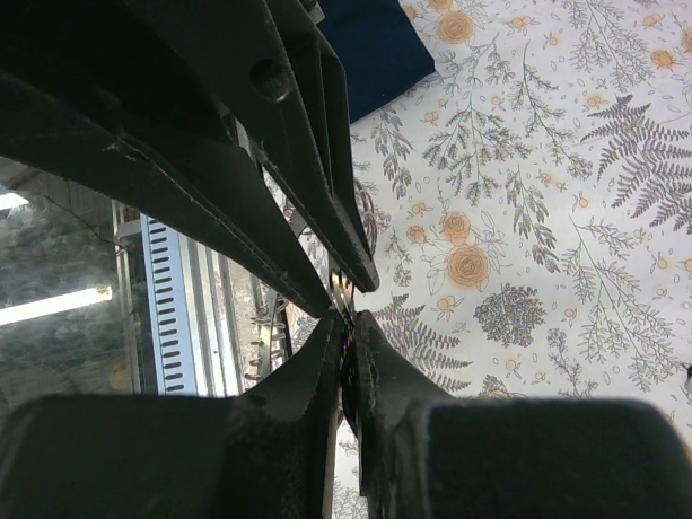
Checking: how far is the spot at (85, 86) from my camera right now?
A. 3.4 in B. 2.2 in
A. 3.4 in
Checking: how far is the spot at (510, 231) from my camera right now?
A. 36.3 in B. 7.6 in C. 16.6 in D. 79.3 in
C. 16.6 in
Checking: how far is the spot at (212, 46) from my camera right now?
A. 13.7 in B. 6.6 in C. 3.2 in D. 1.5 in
C. 3.2 in
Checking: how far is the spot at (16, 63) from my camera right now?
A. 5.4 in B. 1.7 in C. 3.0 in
C. 3.0 in
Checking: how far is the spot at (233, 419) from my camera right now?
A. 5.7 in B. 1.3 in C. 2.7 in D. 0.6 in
B. 1.3 in
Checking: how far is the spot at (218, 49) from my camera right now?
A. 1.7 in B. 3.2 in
B. 3.2 in
